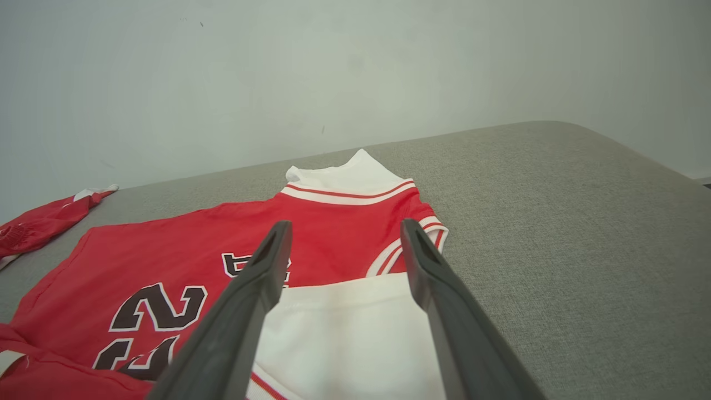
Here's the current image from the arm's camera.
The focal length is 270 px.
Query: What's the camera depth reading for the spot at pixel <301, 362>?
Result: 166 mm
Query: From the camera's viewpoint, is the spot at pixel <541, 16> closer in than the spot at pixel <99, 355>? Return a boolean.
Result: false
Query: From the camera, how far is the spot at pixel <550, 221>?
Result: 234 mm
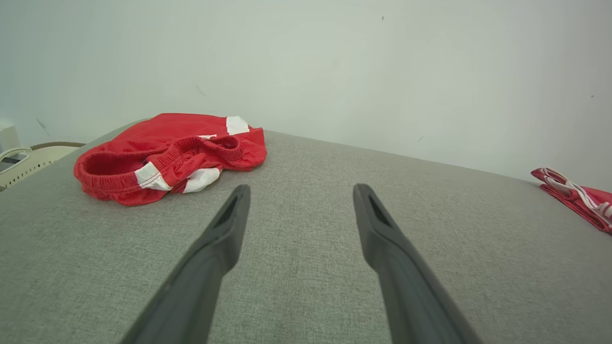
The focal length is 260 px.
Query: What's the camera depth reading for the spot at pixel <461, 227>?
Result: 300 mm
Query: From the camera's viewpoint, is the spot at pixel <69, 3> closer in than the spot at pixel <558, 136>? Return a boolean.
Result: true
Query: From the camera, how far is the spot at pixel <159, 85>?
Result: 598 mm
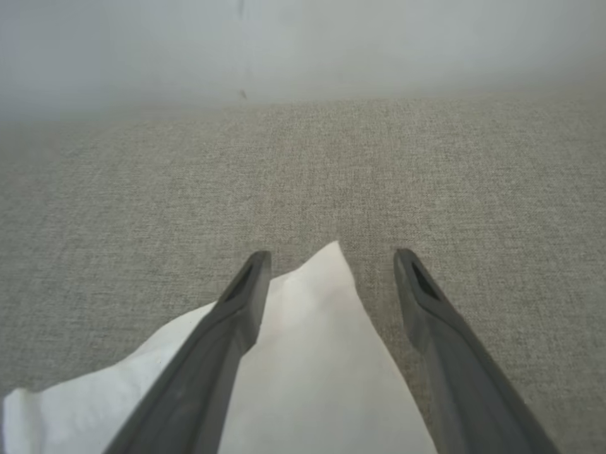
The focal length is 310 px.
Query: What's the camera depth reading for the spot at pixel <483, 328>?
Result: 125 mm
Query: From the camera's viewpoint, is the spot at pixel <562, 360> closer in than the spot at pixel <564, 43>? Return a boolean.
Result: true
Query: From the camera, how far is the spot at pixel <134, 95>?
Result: 308 mm
